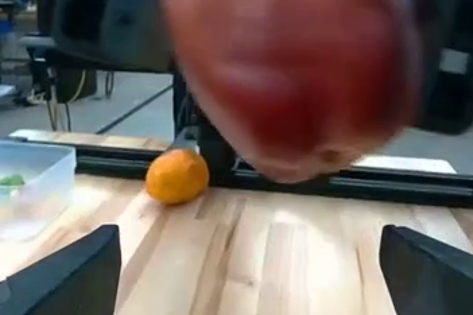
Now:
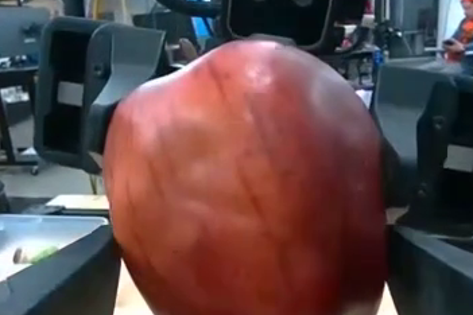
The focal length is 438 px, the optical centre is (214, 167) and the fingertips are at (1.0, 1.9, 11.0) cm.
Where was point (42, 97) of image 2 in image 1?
out of view
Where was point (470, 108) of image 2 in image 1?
[464, 17]
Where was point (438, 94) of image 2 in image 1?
out of view
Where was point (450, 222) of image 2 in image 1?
[439, 118]
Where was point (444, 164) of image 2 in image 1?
[439, 67]
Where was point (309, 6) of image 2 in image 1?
out of view
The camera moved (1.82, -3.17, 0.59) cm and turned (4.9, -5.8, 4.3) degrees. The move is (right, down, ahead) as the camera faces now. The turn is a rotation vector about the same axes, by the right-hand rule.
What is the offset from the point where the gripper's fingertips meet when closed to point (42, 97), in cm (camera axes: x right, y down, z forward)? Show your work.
In image 1: out of view, so can't triangulate
Depth ≈ 17.7 cm
Right of the camera = (x - centre x) * depth / focal length = (42 - 214) * 17.7 / 438 = -7.0 cm
Down from the camera = (y - centre y) * depth / focal length = (97 - 167) * 17.7 / 438 = -2.8 cm
From the fingertips = (right, down, depth) - fingertips = (-7.0, -2.8, 17.7) - (1.0, 1.9, 11.0) = (-8.0, -4.7, 6.7) cm
Between the fingers? no
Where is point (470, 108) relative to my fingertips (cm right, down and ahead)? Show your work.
In image 1: (464, 17)
Lens distortion: small
With the camera's turn undone = (464, 17) rotated by (-4.9, 5.8, -4.3) degrees = (507, 29)
Disparity in y = 29 - 108 = -79 px
Pixels from centre = 29 - 167 = -138 px
Depth = (focal length * move down - pixels from centre * move ahead) / disparity = (438 * (-3.17) - (-138) * 0.59) / (-79) = (-1388.46 - (-81.42)) / (-79) = -1307.04 / (-79) = 16.5 cm
Right of the camera = (x - centre x) * depth / focal length = (470 - 214) * 16.5 / 438 = 9.6 cm
Down from the camera = (y - centre y) * depth / focal length = (108 - 167) * 16.5 / 438 = -2.2 cm
From the fingertips = (right, down, depth) - fingertips = (9.6, -2.2, 16.5) - (1.0, 1.9, 11.0) = (8.6, -4.1, 5.5) cm
Between the fingers? no
